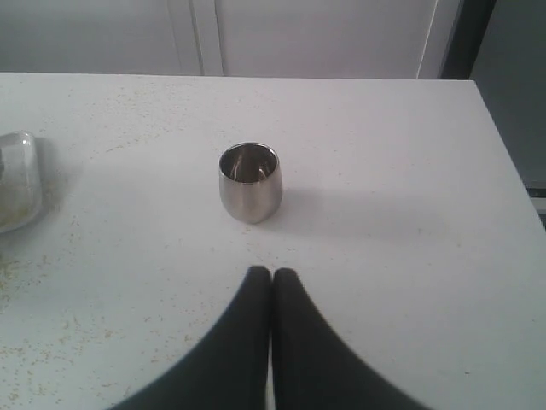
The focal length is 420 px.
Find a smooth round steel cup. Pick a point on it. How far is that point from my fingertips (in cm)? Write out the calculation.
Where the fingertips would meet: pixel (270, 299), depth ≈ 12.0 cm
Smooth round steel cup: pixel (251, 201), depth ≈ 46.3 cm
Ahead = object depth - fingertip depth = 46.3 - 12.0 = 34.3 cm
Right of the fingertips ≈ -2.2 cm
Down from the fingertips ≈ -1.7 cm
Straight-line distance = √(ahead² + right² + down²) = √(34.3² + (-2.2)² + (-1.7)²) = 34.4 cm
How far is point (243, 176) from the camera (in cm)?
50.3
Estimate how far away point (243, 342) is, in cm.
7.8
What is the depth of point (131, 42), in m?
1.129
